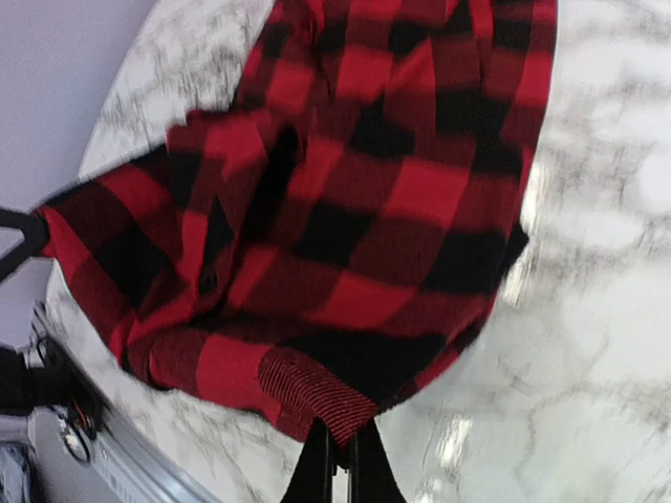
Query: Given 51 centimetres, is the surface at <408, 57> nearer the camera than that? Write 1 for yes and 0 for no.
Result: 1
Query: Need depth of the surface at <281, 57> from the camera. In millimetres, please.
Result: 277 millimetres
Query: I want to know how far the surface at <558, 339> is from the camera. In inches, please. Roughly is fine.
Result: 7 inches
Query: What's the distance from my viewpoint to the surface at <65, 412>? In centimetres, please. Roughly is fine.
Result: 38 centimetres
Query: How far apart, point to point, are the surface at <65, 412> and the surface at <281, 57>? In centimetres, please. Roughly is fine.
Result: 52 centimetres
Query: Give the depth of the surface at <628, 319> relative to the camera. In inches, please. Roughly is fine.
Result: 6 inches
